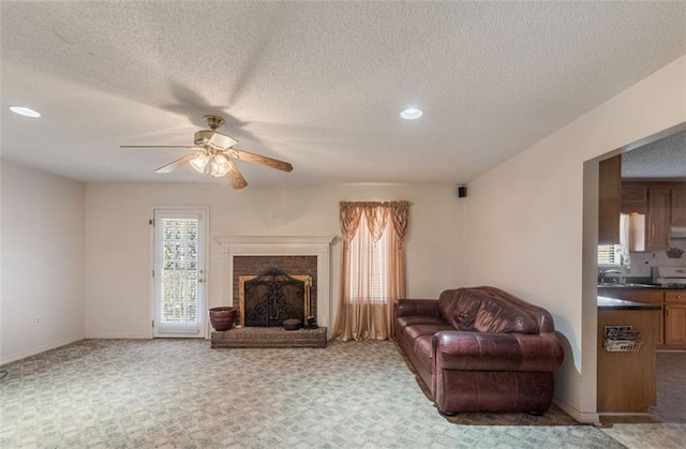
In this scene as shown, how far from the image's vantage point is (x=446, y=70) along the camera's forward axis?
1.89 metres

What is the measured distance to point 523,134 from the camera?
302cm

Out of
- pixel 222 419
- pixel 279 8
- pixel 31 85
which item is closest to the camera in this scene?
pixel 279 8

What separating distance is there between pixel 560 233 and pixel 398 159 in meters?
1.78

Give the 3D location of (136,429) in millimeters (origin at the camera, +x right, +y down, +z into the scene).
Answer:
(-1633, 1620, 2617)

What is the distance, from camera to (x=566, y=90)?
2150 mm

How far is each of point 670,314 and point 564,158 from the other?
12.4 feet

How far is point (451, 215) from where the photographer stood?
5457 millimetres

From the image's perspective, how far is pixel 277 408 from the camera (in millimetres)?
2955

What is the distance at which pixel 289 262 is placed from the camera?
17.4ft

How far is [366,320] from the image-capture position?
527cm

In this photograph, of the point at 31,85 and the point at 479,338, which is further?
the point at 479,338

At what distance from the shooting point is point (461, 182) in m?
5.28

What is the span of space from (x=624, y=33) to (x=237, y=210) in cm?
497

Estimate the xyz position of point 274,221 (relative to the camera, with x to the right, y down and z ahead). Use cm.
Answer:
(-112, -5, 543)

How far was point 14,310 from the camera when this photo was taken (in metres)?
4.14

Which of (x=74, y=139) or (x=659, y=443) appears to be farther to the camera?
(x=74, y=139)

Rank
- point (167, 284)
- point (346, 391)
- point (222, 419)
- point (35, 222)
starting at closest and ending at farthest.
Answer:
point (222, 419), point (346, 391), point (35, 222), point (167, 284)

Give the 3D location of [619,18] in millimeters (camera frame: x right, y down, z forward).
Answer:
(1224, -913, 1467)

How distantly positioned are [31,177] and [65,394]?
291cm

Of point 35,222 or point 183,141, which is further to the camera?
point 35,222

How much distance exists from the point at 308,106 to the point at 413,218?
11.2ft

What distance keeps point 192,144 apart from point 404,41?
7.99 feet
